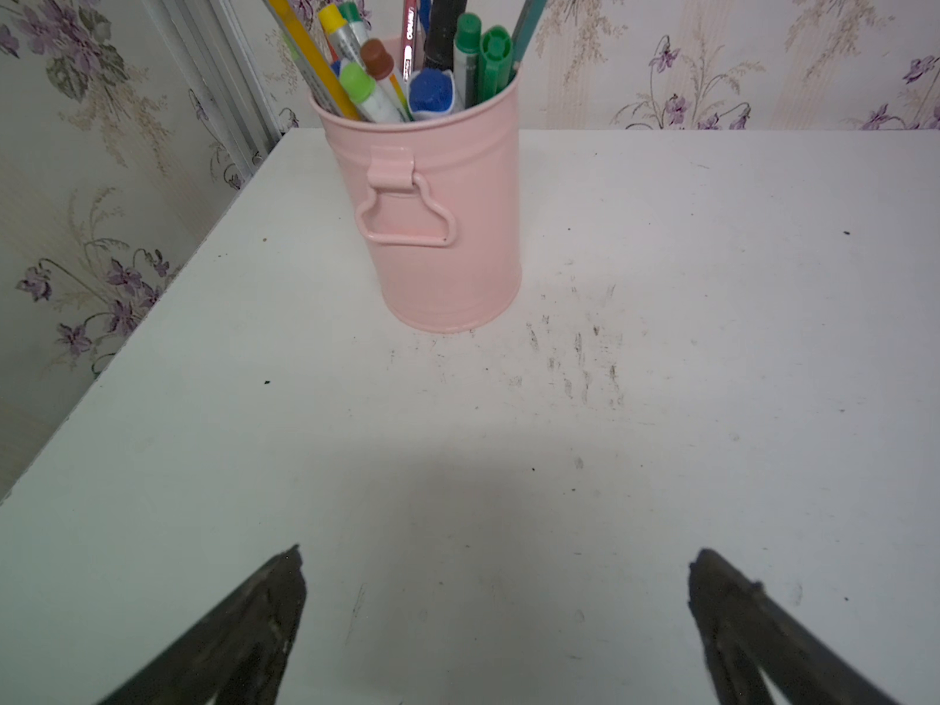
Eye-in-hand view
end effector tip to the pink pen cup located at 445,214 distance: 13 centimetres
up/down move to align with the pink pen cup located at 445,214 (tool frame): up 6 centimetres
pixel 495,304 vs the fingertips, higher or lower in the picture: higher
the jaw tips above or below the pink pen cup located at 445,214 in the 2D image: below
